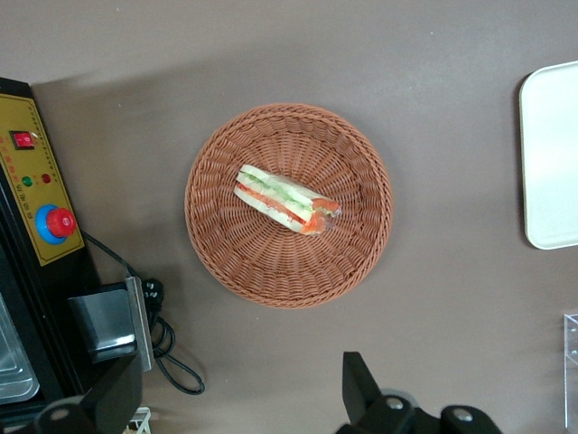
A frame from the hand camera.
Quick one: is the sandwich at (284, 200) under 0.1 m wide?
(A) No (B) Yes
B
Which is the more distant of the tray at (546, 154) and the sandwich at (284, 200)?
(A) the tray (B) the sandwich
A
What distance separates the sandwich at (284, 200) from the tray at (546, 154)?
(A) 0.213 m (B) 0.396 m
B
